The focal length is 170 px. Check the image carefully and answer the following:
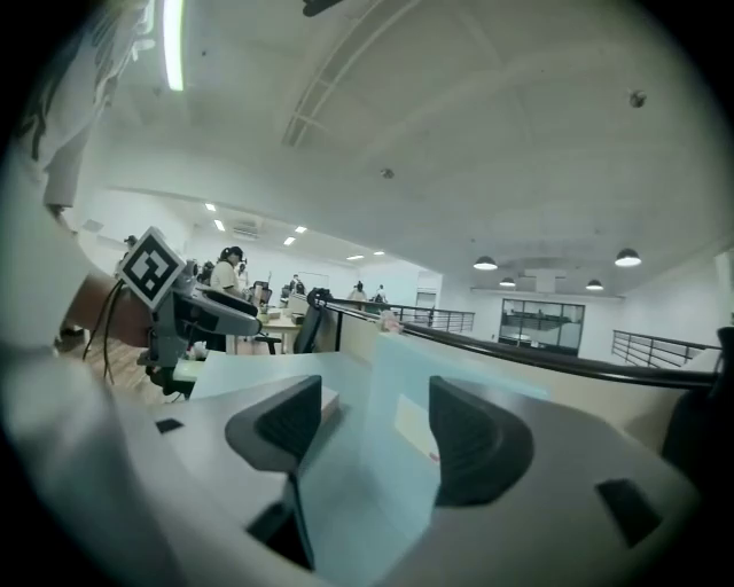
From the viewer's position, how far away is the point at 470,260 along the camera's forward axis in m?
5.269

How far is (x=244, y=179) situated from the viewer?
6.344 feet

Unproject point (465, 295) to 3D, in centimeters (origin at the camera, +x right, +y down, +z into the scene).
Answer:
(358.6, 17.3, 635.6)

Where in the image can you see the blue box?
[384,447]

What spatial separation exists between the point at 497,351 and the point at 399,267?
5.879 meters

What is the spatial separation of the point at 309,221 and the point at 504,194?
3768 millimetres

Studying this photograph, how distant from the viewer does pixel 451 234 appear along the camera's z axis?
4333 mm

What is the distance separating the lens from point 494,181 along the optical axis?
2.513 m

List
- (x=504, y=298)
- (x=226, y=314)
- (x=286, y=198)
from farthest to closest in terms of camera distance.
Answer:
(x=504, y=298) → (x=286, y=198) → (x=226, y=314)

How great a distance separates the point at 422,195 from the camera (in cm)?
332.5

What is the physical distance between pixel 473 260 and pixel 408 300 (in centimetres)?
259.2

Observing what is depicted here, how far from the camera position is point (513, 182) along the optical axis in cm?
238.3

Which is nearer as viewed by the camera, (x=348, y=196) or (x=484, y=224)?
(x=348, y=196)

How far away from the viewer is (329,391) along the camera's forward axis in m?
0.506

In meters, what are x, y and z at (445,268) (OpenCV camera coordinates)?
(2.110, -0.653, 4.871)

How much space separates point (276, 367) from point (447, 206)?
13.658ft

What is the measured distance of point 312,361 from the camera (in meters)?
0.842

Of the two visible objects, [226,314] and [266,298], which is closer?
[226,314]
